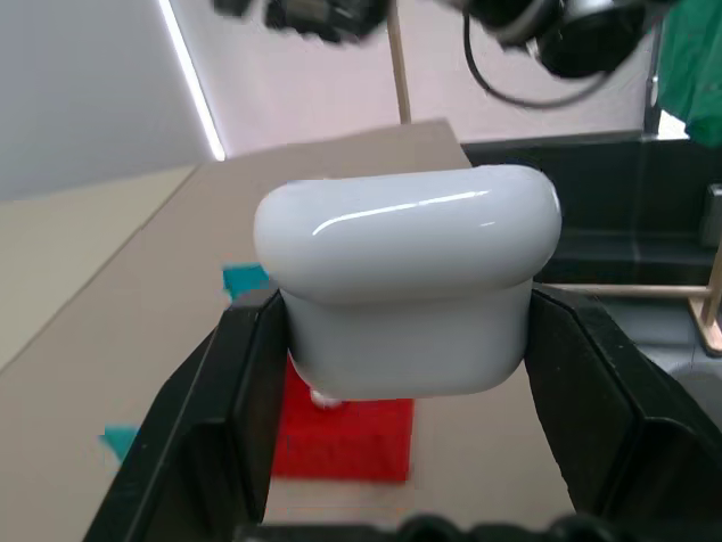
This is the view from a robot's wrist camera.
What's the range from the camera to the point at [273, 409]? Tell me briefly.
Roughly 8.1 cm from the viewpoint.
What's the range from the camera to the point at [483, 310]? Tell me briefly.
Roughly 8.5 cm from the viewpoint.
What's the range from the camera to the point at [335, 325]? Tell me briefly.
Roughly 8.6 cm from the viewpoint.
What's the range from the camera to the point at [10, 363]? Tell me briefly.
Roughly 32.2 cm from the viewpoint.
What's the range from the camera to the point at [554, 433]? Tell me briefly.
Roughly 8.0 cm from the viewpoint.
